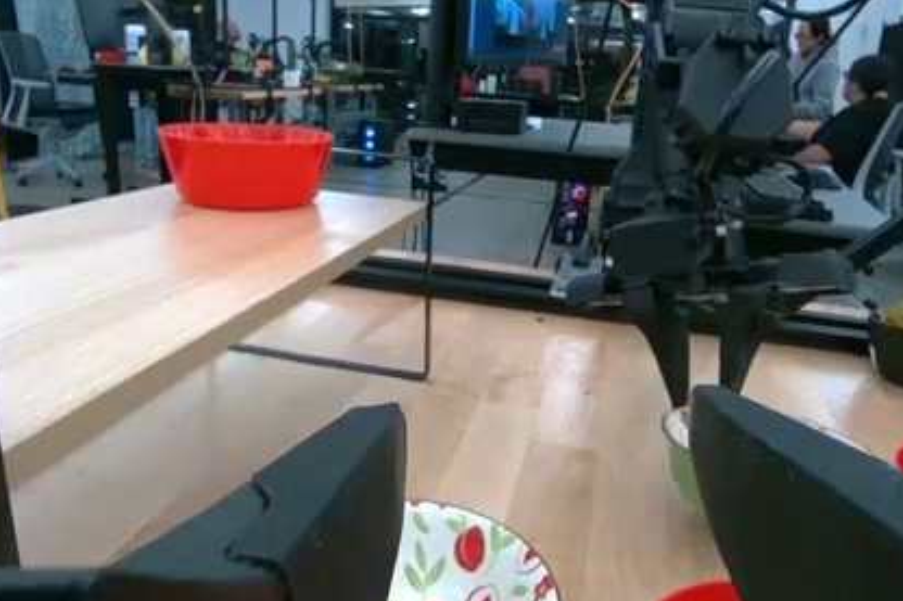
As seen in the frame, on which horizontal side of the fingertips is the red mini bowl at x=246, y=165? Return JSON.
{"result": "left"}
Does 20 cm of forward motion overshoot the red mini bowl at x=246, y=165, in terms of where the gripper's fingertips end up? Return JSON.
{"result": false}
